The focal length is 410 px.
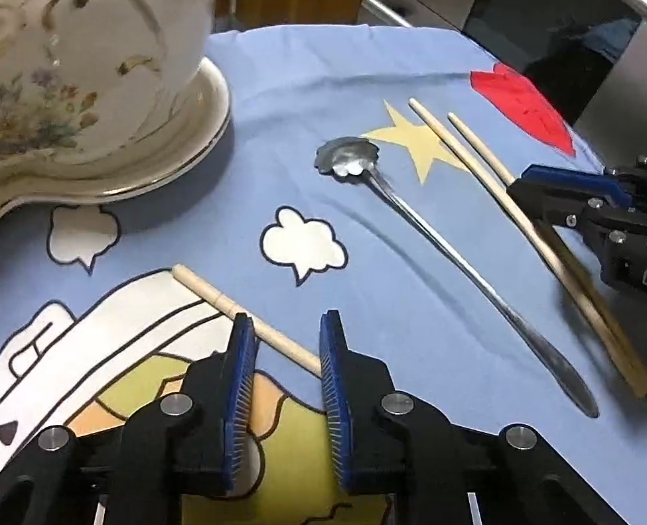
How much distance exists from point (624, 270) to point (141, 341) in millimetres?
163

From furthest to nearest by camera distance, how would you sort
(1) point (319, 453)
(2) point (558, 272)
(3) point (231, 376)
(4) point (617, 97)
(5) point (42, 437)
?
(4) point (617, 97) > (2) point (558, 272) > (1) point (319, 453) > (3) point (231, 376) > (5) point (42, 437)

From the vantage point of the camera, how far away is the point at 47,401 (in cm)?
10.1

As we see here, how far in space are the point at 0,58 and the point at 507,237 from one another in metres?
0.20

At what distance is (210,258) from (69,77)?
0.08m

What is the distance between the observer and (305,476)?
0.11 metres

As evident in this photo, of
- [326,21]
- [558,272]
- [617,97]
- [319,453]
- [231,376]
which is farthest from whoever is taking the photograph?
[326,21]

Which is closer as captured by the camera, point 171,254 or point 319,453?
point 319,453

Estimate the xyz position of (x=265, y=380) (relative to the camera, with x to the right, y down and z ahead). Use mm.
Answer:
(-18, 37, 123)

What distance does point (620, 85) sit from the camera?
31.7cm

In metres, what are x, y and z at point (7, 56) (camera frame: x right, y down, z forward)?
(-0.074, -0.047, 0.065)

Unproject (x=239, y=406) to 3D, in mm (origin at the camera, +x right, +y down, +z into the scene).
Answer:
(-18, 33, 87)

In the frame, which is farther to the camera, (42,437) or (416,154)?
(416,154)

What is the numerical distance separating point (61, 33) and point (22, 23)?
0.01m

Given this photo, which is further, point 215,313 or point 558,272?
point 558,272

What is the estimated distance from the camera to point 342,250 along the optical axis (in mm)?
153

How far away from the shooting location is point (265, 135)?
0.563 ft

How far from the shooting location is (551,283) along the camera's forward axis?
16.5cm

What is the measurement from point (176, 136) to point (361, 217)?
0.256 feet

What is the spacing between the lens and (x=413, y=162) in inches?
7.20

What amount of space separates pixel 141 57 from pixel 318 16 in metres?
0.72

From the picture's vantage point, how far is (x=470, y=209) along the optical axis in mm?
176

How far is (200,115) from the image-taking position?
0.14 meters
